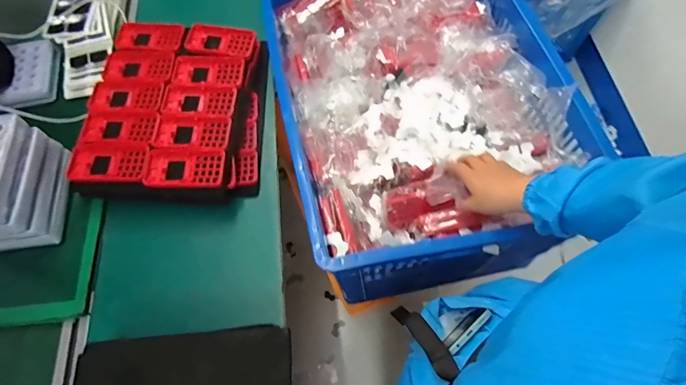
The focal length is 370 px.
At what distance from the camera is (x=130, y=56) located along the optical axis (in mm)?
682

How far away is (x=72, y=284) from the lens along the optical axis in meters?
0.583

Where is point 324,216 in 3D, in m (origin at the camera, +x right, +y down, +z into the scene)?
(-0.031, 0.042, 0.638)

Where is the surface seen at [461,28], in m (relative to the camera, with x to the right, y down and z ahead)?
(0.228, -0.318, 0.723)

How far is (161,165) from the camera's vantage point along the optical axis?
1.976 feet

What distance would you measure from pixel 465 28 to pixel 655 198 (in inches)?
19.80

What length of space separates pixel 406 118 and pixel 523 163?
8.70 inches

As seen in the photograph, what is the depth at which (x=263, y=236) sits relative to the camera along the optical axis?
0.642m

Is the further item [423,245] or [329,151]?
[329,151]

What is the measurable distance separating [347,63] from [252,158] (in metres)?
0.288

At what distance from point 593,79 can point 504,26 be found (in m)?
1.019

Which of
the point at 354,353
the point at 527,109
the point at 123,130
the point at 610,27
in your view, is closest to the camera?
the point at 123,130

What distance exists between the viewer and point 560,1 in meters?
1.348

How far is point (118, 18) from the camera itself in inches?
29.16

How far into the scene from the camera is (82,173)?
59.6 centimetres

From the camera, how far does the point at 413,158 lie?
681 mm

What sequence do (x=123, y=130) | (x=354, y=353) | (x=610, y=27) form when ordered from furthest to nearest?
(x=610, y=27) → (x=354, y=353) → (x=123, y=130)

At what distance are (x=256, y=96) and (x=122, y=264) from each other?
0.371 meters

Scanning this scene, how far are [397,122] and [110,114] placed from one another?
504mm

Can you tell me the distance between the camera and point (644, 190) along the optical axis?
0.336 metres

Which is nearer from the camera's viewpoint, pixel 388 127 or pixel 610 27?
pixel 388 127

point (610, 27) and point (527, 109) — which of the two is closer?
point (527, 109)

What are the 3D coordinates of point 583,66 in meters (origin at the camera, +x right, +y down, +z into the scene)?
(1.004, -0.528, 1.562)
